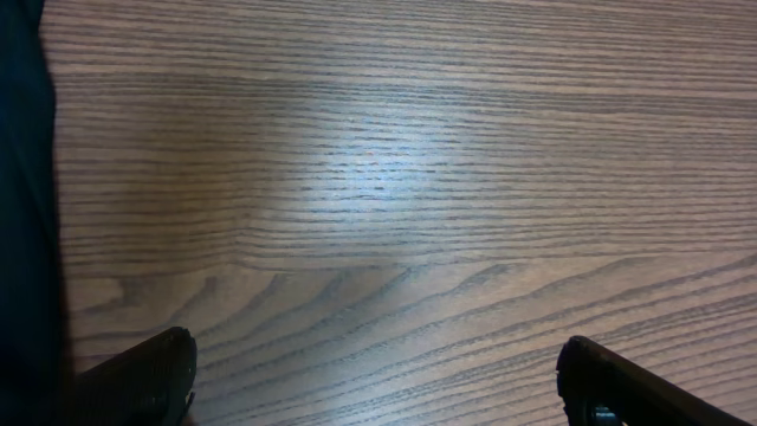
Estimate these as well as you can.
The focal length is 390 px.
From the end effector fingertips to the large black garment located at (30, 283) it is 14.9 cm.
